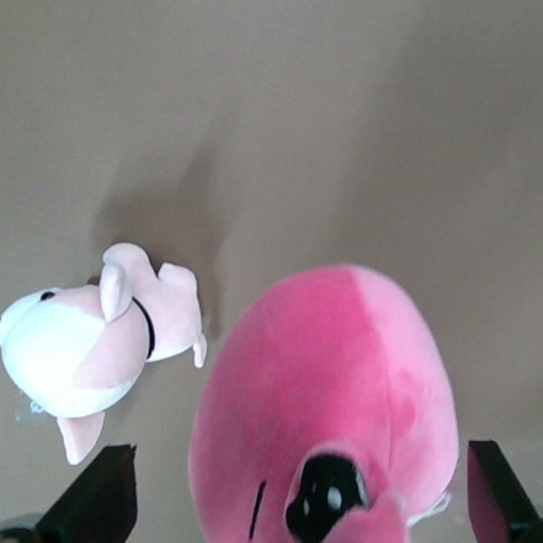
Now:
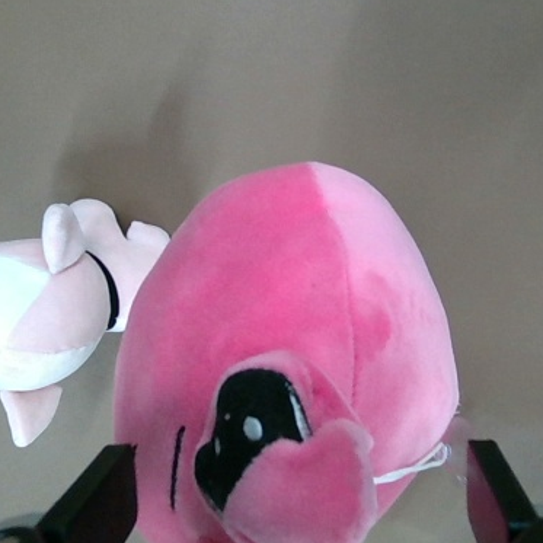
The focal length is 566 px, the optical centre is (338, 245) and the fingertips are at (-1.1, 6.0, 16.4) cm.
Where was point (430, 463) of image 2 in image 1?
[437, 508]
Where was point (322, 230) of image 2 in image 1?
[368, 338]
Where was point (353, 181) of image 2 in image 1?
[385, 286]
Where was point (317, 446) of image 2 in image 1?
[378, 512]
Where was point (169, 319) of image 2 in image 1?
[252, 399]
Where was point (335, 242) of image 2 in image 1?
[378, 347]
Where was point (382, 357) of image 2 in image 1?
[409, 435]
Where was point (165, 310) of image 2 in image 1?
[247, 391]
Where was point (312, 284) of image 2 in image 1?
[361, 381]
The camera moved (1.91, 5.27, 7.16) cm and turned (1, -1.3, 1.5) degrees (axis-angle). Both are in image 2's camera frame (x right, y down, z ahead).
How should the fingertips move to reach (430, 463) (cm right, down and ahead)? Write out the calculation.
Same point in image 1: (437, 508)
Lens distortion: small
With the camera's turn undone = (437, 508) rotated by (-1, 1.3, -1.5) degrees = (458, 518)
Shift in y = 518 - 463 = 55 px
Pixels from centre = 518 - 245 = 273 px
Depth = (focal length · move down - pixels from centre · move ahead) / shift = (566 · 5.27 - 273 · 7.16) / 55 = (2982.82 - 1954.68) / 55 = 1028.14 / 55 = 18.7 cm
Right of the camera = (x - centre x) · depth / focal length = (430 - 338) · 18.7 / 566 = 3.0 cm
Down from the camera = (y - centre y) · depth / focal length = (463 - 245) · 18.7 / 566 = 7.2 cm
Offset = (right, down, depth) - fingertips = (3.0, 7.2, 18.7) - (-1.1, 6.0, 16.4) = (4.1, 1.2, 2.3) cm
Would closing now pinch that exact spot? no
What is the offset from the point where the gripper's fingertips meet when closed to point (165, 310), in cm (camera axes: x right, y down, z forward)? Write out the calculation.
Same point in image 1: (247, 391)
Lens distortion: small
With the camera's turn undone = (247, 391) rotated by (-1, 1.3, -1.5) degrees = (264, 403)
Shift in x = 264 - 165 = 99 px
Pixels from centre = 264 - 338 = -74 px
Depth = (focal length · move right - pixels from centre · move ahead) / shift = (566 · 1.91 - (-74) · 7.16) / 99 = (1081.06 - (-529.84)) / 99 = 1610.9 / 99 = 16.3 cm
Right of the camera = (x - centre x) · depth / focal length = (165 - 338) · 16.3 / 566 = -5.0 cm
Down from the camera = (y - centre y) · depth / focal length = (310 - 245) · 16.3 / 566 = 1.9 cm
Offset = (right, down, depth) - fingertips = (-5.0, 1.9, 16.3) - (-1.1, 6.0, 16.4) = (-3.9, -4.1, -0.1) cm
Would closing now pinch that exact spot? no
